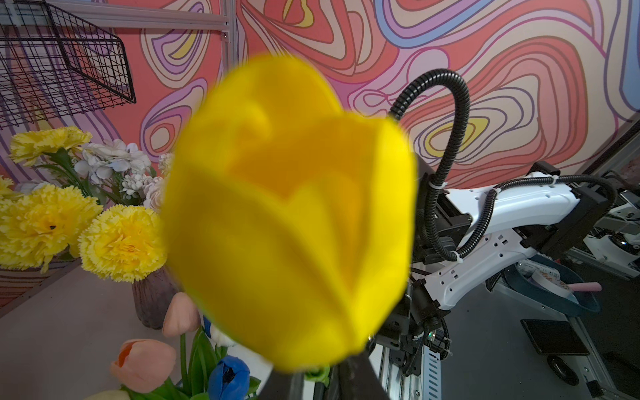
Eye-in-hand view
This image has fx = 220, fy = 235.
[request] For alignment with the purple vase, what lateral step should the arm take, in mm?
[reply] left: 297 mm
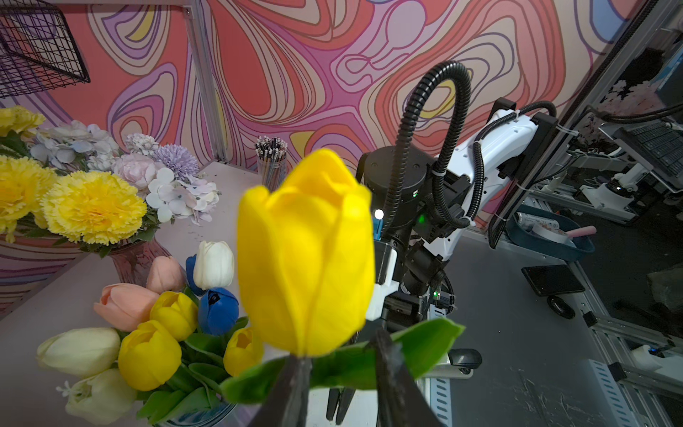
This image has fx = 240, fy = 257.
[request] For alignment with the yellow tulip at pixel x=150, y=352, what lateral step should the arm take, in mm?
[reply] left: 135 mm
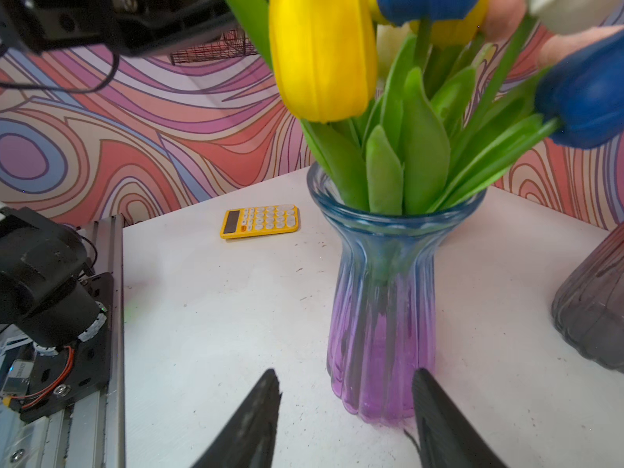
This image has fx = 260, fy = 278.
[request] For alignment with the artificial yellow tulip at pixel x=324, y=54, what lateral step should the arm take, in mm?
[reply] left: 7 mm
